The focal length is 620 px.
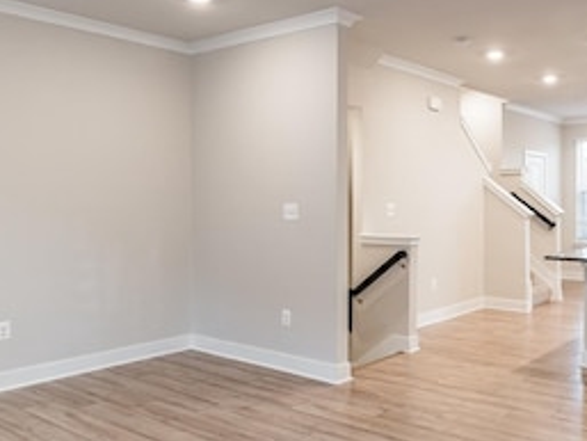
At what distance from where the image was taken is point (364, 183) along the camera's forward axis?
19.7 feet

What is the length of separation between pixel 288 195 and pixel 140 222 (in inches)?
54.0

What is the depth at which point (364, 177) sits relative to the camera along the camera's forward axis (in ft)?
19.7

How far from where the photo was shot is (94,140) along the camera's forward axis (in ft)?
17.4

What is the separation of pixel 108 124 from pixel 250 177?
1.19 m

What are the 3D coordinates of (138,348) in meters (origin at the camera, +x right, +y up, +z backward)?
(-1.21, -1.04, -5.64)

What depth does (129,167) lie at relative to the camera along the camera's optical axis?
18.1ft

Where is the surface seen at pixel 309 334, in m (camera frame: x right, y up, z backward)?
(0.17, -0.86, -4.93)

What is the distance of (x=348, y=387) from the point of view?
4.62 m

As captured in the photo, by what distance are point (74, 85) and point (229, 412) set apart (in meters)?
2.77

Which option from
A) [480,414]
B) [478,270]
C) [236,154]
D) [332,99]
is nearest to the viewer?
[480,414]

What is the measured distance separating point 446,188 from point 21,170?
162 inches

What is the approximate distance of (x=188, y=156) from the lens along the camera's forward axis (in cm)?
586

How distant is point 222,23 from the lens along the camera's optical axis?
199 inches

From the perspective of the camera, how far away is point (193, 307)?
235 inches

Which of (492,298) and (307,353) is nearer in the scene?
(307,353)

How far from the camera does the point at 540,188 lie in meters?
9.41

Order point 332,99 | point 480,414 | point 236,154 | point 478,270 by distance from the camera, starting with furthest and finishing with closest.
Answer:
1. point 478,270
2. point 236,154
3. point 332,99
4. point 480,414

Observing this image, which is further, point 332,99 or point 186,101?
point 186,101

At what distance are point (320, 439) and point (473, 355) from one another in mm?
2140

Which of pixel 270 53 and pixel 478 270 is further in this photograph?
pixel 478 270

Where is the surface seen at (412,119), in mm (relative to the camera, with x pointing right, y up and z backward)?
(1282, 1070, -6390)

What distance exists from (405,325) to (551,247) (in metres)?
3.49
